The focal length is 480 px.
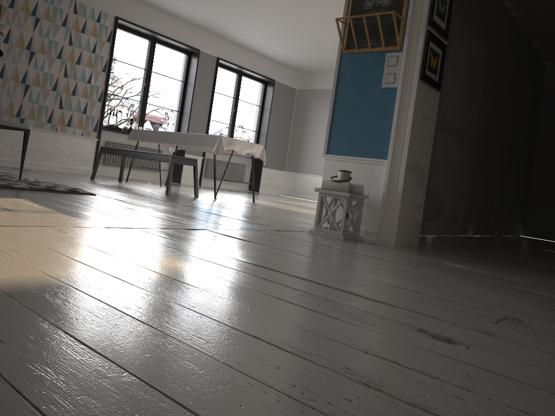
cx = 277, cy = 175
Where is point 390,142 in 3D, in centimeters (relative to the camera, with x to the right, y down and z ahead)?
(80, -23, 340)

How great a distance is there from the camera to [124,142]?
854cm

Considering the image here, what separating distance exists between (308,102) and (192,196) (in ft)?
20.7

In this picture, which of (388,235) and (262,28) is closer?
(388,235)

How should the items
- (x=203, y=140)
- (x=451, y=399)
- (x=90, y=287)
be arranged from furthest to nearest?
(x=203, y=140)
(x=90, y=287)
(x=451, y=399)

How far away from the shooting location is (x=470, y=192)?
231 inches

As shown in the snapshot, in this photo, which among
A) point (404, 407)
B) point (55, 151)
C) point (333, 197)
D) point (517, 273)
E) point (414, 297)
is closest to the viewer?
point (404, 407)

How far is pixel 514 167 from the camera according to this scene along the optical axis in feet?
24.1

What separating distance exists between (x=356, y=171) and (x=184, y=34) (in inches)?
251

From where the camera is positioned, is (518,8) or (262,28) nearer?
(518,8)

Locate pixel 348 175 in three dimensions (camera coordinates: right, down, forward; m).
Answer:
(0.50, 0.00, 3.39)

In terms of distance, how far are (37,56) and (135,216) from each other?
528cm

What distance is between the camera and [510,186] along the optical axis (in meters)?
7.27

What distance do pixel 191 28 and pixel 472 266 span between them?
761cm

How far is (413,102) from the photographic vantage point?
132 inches

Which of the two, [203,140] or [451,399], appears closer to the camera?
[451,399]

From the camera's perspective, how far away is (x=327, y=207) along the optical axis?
335 centimetres

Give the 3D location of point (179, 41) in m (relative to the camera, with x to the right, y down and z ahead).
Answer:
(-1.81, -2.48, 8.89)

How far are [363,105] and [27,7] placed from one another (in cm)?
558

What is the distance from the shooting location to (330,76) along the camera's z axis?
11.1 meters

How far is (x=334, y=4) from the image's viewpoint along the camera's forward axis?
6964 millimetres

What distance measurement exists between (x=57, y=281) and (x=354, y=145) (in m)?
2.72

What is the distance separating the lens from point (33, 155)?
707cm
